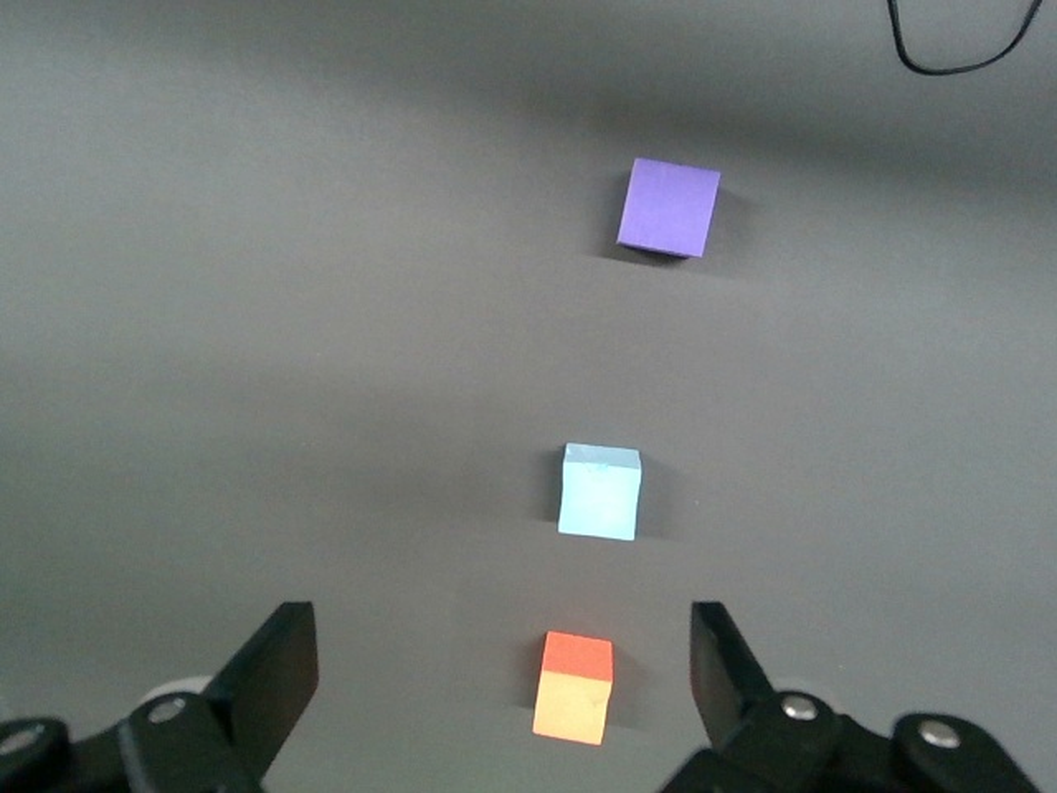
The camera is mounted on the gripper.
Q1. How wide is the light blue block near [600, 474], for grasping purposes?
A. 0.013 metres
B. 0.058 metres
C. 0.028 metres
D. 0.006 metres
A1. B

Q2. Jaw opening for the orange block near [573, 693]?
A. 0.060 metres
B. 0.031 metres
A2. A

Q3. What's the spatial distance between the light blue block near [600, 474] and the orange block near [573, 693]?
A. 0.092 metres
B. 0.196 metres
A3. B

